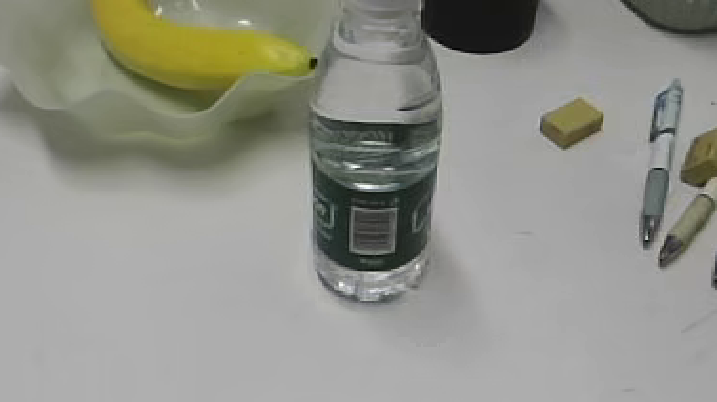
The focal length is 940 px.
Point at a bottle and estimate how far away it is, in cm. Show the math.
Location: (378, 157)
Edges: (310, 118), (441, 128)
Size in pixels = sqrt((441 - 310)^2 + (128 - 118)^2) = 131 px
Real size ≈ 5.5 cm
Depth = focal length * real size / size in pixels = 940 * 5.5 / 131 = 39.5 cm
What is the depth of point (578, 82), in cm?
58.4
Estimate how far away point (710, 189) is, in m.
0.51
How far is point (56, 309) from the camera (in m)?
0.44
